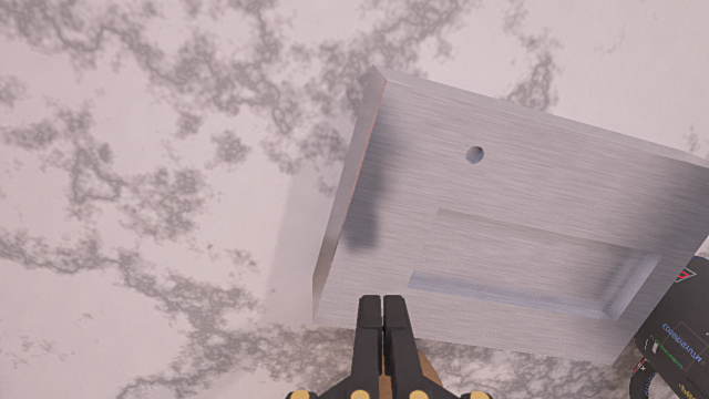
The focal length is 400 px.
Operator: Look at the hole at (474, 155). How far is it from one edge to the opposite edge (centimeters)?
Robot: 0.7
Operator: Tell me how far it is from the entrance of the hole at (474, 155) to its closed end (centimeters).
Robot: 0.5
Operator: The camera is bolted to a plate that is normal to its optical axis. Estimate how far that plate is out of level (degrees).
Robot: 27
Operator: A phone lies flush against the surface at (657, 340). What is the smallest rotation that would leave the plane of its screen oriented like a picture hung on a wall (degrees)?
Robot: 3
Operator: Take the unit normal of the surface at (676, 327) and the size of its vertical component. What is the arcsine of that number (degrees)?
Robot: 3
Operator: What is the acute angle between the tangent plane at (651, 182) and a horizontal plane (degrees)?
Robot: 0
